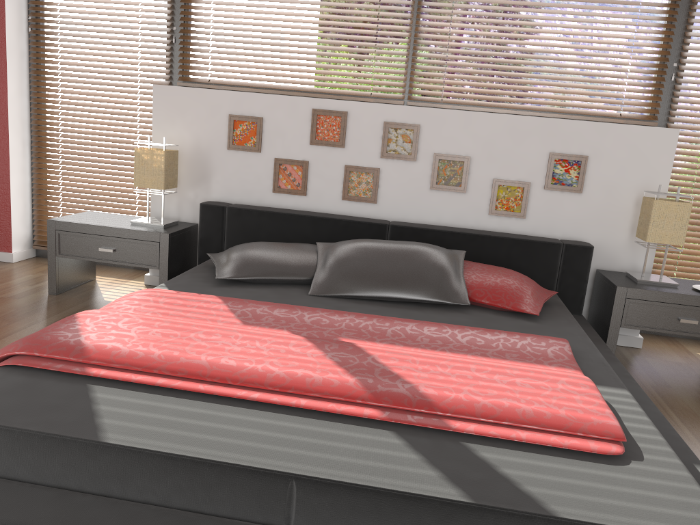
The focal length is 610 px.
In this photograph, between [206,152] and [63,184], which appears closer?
[206,152]

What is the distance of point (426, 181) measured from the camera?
11.1 feet

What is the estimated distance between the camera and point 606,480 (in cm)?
138

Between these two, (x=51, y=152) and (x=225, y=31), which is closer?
(x=225, y=31)

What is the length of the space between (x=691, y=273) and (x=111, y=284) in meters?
3.46

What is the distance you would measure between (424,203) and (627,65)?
139 cm

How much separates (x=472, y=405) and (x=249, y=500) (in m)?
0.63

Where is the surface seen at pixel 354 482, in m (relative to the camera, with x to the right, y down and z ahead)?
(0.01, 0.47, 1.29)

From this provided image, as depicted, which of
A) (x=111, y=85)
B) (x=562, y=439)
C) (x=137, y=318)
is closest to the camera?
(x=562, y=439)

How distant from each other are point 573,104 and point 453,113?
2.42 feet

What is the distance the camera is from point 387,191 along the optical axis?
11.3 ft

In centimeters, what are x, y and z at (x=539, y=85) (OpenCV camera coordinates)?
(110, -103, 352)

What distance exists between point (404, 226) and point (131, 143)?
74.5 inches

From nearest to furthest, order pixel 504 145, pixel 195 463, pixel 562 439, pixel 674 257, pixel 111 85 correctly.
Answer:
pixel 195 463, pixel 562 439, pixel 504 145, pixel 674 257, pixel 111 85

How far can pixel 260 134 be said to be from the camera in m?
3.47

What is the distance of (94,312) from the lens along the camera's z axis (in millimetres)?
2064

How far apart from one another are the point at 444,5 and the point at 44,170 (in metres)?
2.77

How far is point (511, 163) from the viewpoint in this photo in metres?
3.31

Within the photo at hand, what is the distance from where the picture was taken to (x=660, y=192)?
9.92ft

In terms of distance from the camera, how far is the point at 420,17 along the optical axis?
3.48m

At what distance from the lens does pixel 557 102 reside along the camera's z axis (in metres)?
3.48

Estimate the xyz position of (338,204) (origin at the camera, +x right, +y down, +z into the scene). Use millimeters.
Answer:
(-69, -333, 3492)

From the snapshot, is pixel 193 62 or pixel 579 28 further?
pixel 193 62
